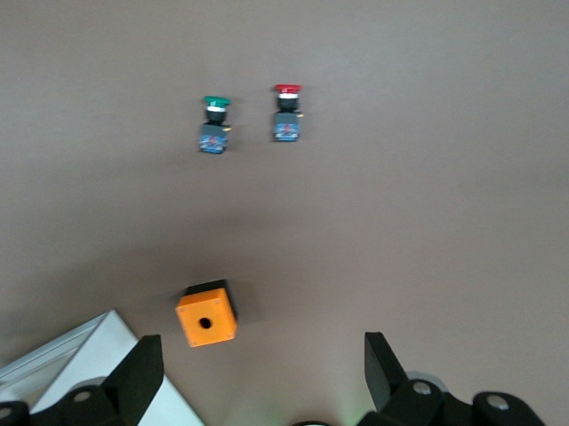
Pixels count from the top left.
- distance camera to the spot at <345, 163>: 527 millimeters.
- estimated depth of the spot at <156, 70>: 486 millimeters.
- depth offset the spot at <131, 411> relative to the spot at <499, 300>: -479 millimeters.
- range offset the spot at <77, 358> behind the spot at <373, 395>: 351 millimeters.
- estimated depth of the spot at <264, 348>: 631 millimeters.
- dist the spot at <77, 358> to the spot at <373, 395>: 500 millimeters.
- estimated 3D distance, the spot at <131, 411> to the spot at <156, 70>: 475 millimeters.
